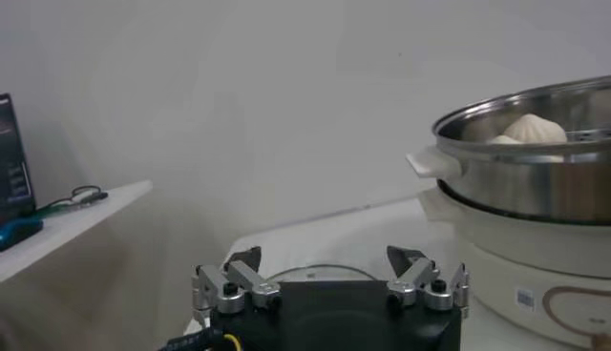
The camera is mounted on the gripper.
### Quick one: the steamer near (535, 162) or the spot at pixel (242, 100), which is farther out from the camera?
spot at pixel (242, 100)

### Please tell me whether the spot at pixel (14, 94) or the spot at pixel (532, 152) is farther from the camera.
spot at pixel (14, 94)

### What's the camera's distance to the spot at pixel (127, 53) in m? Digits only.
0.694

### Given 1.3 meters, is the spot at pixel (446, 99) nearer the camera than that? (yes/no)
Yes.

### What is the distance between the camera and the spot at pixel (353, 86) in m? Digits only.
0.679

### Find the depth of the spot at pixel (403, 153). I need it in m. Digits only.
0.711

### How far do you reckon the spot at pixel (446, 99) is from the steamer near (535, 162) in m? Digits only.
0.450

